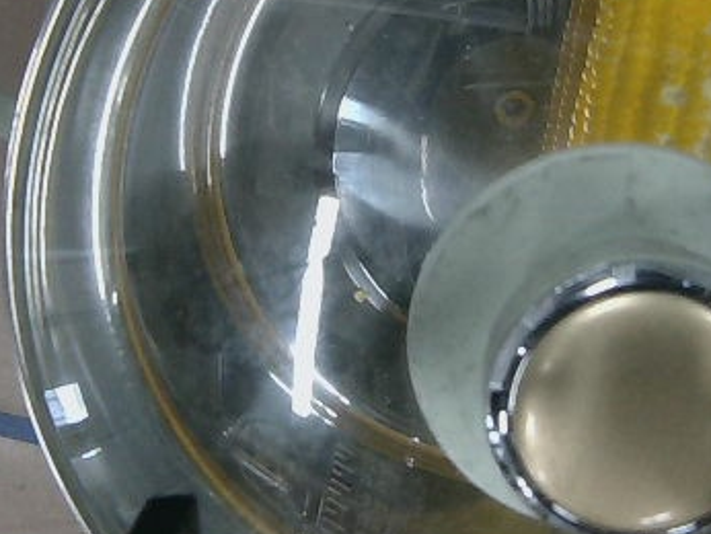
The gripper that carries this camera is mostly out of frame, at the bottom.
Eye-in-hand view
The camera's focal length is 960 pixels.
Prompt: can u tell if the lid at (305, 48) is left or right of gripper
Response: Left.

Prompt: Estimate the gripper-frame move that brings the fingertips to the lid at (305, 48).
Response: Left 4.3 cm, up 7.8 cm, forward 12.4 cm.

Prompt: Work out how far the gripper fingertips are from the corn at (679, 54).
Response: 11.7 cm.

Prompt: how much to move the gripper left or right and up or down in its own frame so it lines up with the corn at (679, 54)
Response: Right 5.1 cm, up 7.6 cm.

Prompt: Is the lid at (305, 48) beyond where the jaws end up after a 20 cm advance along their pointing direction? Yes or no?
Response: No.

